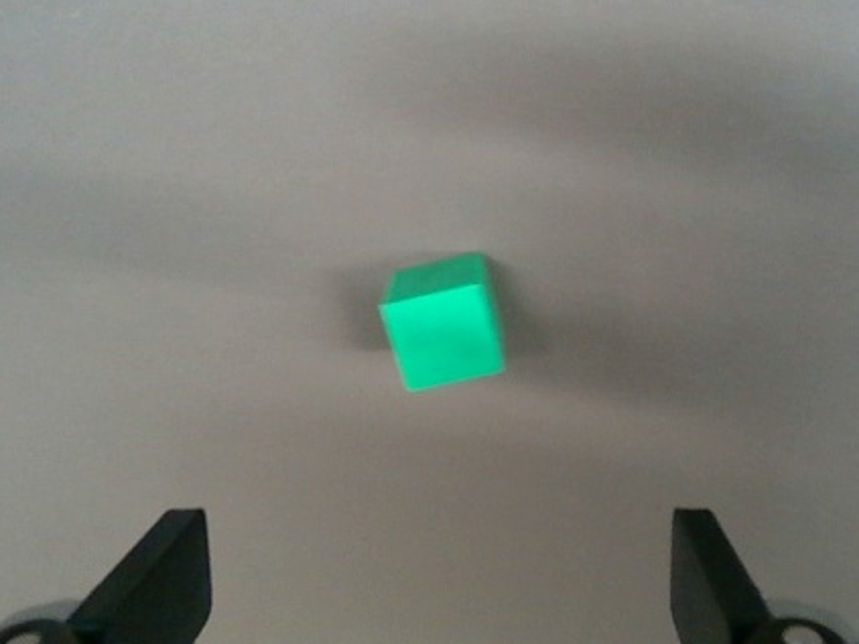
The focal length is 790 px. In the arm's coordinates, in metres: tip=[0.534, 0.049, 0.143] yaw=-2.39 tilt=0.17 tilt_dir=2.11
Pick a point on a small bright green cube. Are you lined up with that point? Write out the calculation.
Small bright green cube: at (437, 309)
Spot straight below the gripper: (471, 373)
Gap right in the picture ≈ -0.010 m
Gap up in the picture ≈ 0.023 m
Picture right, in the arm's axes = (cos(yaw), sin(yaw)) = (cos(-2.39), sin(-2.39)) = (-0.731, -0.683)
Picture up, in the arm's axes = (-sin(yaw), cos(yaw)) = (0.683, -0.731)
Move = gap right * picture right + gap up * picture up = -0.010 * (-0.731, -0.683) + 0.023 * (0.683, -0.731) = (0.023, -0.010) m
Goal = tip + move = (0.534, 0.049) + (0.023, -0.010) = (0.557, 0.039) m
Distance to move = sqrt(0.023^2 + (-0.010)^2) = 0.025 m
Lined up (within 0.02 m)? 0.025 >= 0.02, so no
